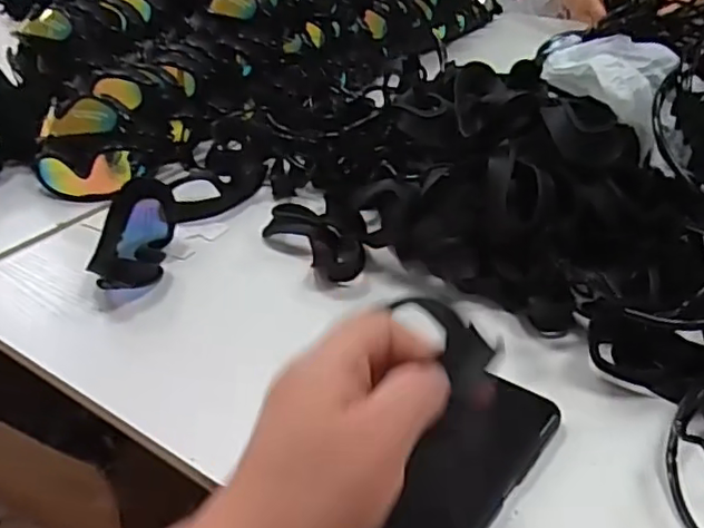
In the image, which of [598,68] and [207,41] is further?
[207,41]

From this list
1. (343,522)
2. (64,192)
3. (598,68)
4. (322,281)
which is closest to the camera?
(343,522)

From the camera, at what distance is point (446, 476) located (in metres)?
0.43

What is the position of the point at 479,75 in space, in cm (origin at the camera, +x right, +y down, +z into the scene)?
(12.4, -18.4, 65.5)

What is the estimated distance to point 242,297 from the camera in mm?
595

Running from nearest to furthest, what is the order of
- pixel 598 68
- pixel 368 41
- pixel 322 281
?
pixel 598 68 < pixel 322 281 < pixel 368 41

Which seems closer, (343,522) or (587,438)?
(343,522)

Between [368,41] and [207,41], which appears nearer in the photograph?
[207,41]

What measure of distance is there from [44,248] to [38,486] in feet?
2.69

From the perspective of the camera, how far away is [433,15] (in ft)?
3.74

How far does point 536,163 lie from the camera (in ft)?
1.77

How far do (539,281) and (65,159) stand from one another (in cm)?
50.7

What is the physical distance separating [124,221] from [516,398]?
0.41 meters

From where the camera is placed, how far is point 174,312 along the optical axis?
1.898 feet

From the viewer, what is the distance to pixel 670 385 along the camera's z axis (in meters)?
0.47

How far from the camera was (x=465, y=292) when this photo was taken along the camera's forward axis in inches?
22.65

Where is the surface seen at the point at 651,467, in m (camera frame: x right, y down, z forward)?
(0.186, 0.126, 0.417)

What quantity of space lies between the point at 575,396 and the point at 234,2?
67.4cm

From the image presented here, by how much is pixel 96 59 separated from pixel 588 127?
0.64 meters

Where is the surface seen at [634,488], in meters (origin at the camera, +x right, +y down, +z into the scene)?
(0.170, 0.135, 0.404)

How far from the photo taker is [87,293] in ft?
2.01

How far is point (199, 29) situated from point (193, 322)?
0.47 meters

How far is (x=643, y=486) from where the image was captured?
406mm
